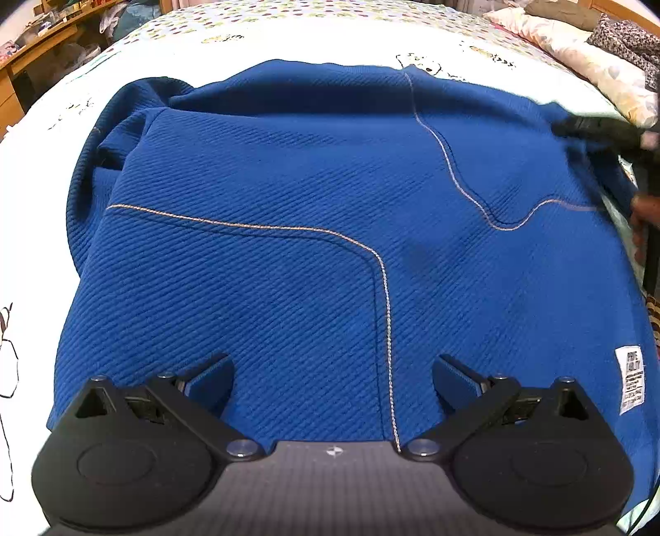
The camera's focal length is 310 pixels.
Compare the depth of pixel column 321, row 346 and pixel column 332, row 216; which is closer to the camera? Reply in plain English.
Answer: Comparing how far pixel column 321, row 346 and pixel column 332, row 216 are from the camera, the nearer is pixel column 321, row 346.
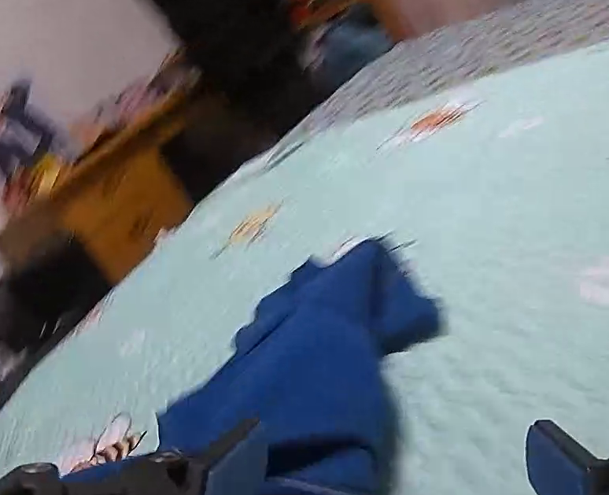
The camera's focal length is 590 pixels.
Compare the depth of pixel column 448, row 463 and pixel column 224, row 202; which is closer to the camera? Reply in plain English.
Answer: Comparing how far pixel column 448, row 463 and pixel column 224, row 202 are from the camera, the nearer is pixel column 448, row 463.
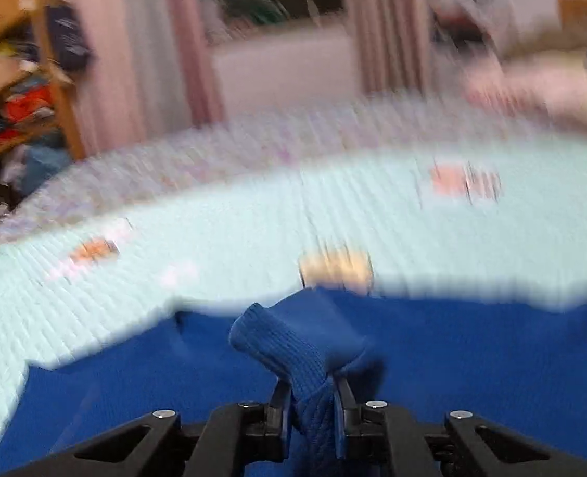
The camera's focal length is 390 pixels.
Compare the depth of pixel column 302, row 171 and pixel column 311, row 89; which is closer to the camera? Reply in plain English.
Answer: Comparing how far pixel column 302, row 171 and pixel column 311, row 89 are from the camera, the nearer is pixel column 302, row 171.
